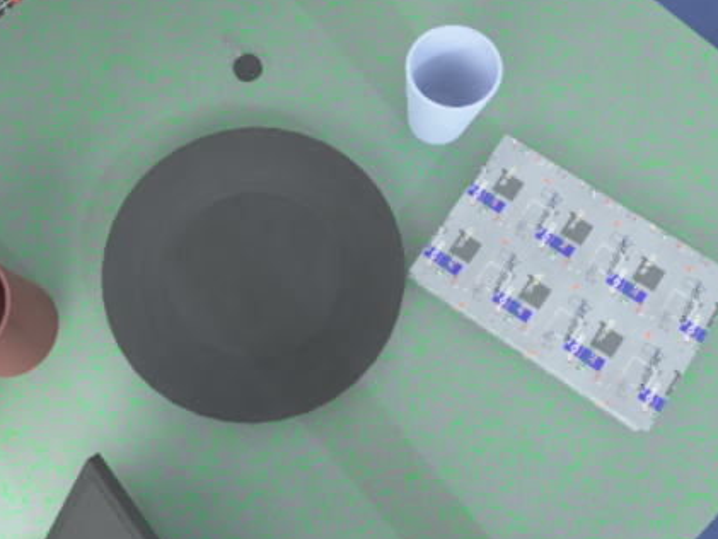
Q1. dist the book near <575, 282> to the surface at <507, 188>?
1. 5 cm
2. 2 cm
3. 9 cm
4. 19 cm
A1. 3

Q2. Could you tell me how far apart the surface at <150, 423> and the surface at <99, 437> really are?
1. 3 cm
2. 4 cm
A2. 2

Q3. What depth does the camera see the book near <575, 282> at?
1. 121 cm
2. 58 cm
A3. 2

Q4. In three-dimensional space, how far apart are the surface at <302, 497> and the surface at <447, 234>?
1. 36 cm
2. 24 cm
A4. 2

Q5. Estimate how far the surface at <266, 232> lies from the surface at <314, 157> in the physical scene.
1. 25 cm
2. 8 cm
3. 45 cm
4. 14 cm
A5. 2

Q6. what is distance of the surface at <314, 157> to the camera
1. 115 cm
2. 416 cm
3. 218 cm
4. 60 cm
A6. 4

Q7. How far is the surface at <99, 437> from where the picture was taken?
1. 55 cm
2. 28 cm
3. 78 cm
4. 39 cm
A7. 1

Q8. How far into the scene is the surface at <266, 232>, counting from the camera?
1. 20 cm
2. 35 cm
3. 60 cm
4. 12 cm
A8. 3

